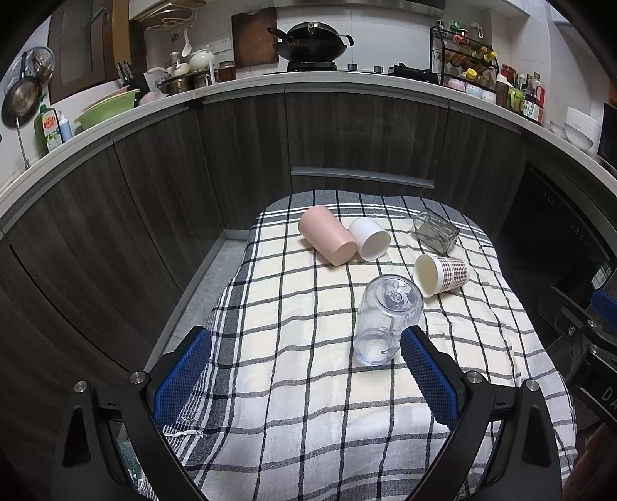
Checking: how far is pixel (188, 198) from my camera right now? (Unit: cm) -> 85.4 cm, roughly.
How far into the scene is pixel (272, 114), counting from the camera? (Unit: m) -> 0.751 m from the camera.
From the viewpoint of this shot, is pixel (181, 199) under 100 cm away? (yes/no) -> Yes.
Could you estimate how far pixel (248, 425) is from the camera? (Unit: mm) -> Pixel (248, 425) sits about 229 mm away.
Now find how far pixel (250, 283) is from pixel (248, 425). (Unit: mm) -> 243 mm
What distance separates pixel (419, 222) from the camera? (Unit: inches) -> Estimated at 18.7 in.
